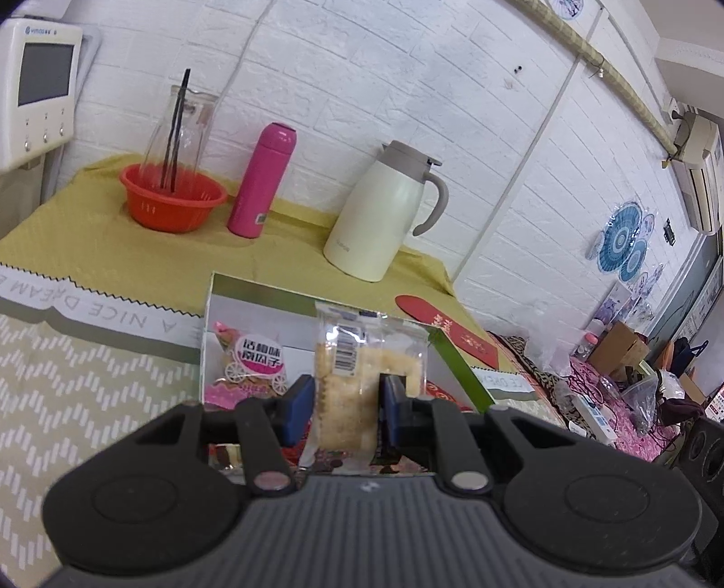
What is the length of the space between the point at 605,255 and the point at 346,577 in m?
1.392

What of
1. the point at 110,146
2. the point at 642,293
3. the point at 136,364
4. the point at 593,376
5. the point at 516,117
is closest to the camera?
the point at 136,364

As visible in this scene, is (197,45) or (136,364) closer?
(136,364)

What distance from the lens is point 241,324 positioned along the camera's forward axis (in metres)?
0.320

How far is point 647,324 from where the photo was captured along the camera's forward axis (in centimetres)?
163.8

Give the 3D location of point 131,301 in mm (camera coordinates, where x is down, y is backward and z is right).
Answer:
(1, -283, -248)

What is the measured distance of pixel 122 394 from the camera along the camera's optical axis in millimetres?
200

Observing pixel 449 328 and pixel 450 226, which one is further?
pixel 450 226

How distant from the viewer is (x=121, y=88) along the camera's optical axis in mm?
383

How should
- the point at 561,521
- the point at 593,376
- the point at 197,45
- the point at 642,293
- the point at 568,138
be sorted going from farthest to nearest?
1. the point at 642,293
2. the point at 593,376
3. the point at 568,138
4. the point at 197,45
5. the point at 561,521

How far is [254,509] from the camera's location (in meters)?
0.049

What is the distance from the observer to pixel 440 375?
0.401 metres

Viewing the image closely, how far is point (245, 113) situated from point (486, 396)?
23.06 inches

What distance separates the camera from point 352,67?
517 mm

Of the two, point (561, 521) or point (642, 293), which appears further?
point (642, 293)

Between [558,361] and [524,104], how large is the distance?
2.576 feet

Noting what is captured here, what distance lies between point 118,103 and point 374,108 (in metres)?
0.497

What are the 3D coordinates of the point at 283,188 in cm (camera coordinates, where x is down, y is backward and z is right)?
(-21.7, -61.5, -17.3)

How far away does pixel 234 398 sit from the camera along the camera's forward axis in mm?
224

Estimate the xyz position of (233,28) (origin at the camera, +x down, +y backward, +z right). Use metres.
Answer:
(-0.471, -0.404, -0.241)

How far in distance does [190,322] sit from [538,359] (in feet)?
3.003

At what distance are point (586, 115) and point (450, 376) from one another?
0.866 meters

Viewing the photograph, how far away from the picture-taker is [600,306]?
1258mm
